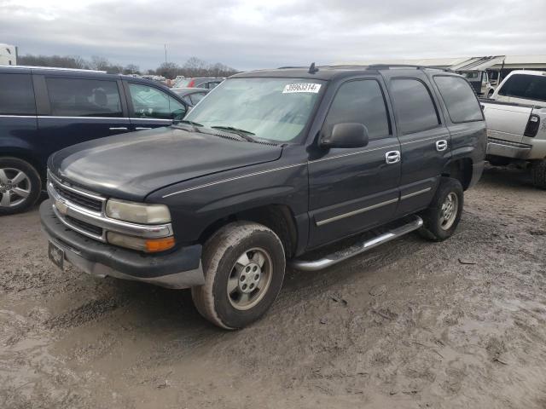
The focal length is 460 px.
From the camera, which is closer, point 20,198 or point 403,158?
point 403,158

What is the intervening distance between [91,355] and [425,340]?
2263mm

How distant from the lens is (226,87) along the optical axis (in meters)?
4.52

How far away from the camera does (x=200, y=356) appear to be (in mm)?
3018

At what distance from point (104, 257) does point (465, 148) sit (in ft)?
13.1

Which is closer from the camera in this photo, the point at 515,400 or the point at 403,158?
the point at 515,400

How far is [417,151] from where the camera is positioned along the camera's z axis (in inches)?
174

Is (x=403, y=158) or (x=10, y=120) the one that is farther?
(x=10, y=120)

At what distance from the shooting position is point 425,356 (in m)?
3.08

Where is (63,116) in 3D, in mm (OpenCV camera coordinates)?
(-2621, -1105, 5781)

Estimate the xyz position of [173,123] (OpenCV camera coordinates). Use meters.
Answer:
(-0.94, -0.77, 4.36)

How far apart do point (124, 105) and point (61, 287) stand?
319cm

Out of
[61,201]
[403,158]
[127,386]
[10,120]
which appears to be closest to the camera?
[127,386]

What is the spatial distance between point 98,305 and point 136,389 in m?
1.10

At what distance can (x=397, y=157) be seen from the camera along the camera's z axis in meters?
4.18

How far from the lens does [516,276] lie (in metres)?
4.44

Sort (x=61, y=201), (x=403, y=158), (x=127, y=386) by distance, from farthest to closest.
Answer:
(x=403, y=158)
(x=61, y=201)
(x=127, y=386)

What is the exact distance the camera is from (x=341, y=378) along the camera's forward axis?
2834mm

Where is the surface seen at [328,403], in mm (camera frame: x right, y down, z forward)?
(311, 1127, 2613)

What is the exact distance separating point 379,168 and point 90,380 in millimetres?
2735

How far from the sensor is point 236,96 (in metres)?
4.23

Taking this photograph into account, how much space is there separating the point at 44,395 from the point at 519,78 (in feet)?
37.1

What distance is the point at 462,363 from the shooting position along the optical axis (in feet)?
9.91
